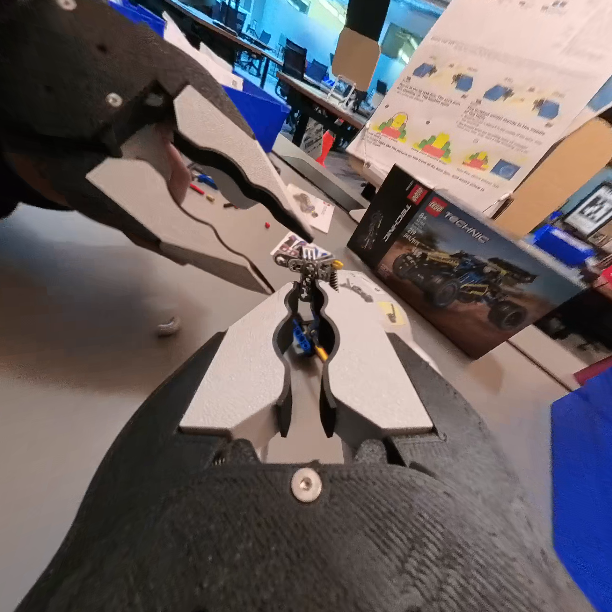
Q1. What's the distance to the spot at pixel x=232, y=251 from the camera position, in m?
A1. ~0.141 m

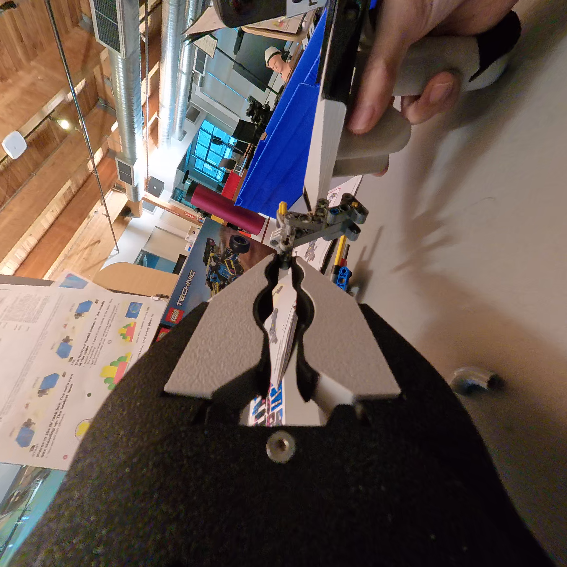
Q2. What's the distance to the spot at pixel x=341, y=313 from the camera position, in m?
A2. ~0.092 m

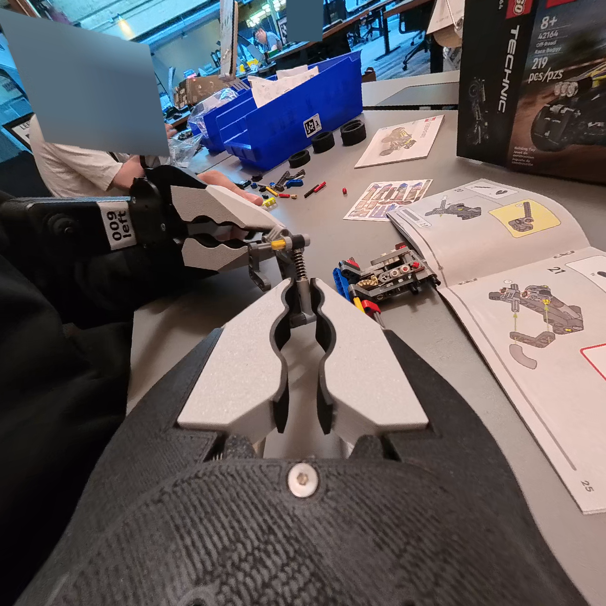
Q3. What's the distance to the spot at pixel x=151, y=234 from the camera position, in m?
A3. ~0.226 m

